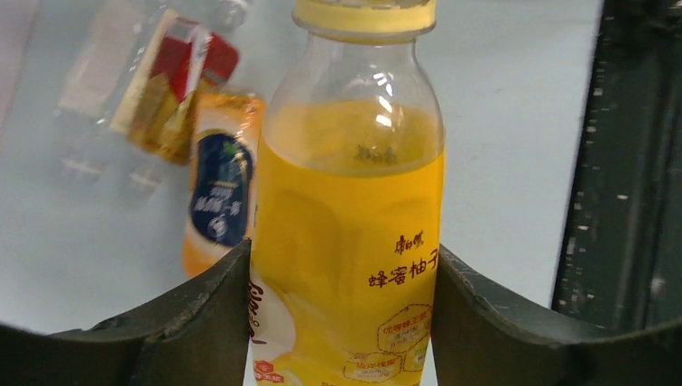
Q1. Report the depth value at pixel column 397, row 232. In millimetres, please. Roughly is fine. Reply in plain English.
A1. The z-distance from the camera to pixel column 397, row 232 is 96 millimeters.

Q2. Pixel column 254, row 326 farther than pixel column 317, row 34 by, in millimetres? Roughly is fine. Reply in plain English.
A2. With pixel column 317, row 34 set to zero depth, pixel column 254, row 326 sits at 46 millimeters.

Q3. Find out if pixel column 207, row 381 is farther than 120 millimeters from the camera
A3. no

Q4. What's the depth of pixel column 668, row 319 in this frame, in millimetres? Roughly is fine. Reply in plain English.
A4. From the lens, pixel column 668, row 319 is about 280 millimeters away.

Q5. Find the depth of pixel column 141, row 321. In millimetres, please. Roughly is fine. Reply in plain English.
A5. Pixel column 141, row 321 has a depth from the camera of 75 millimeters.

